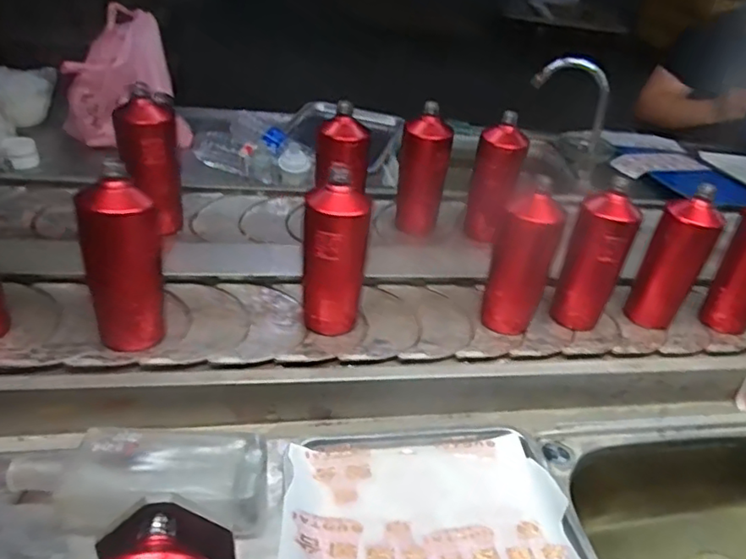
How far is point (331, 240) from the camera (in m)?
0.717
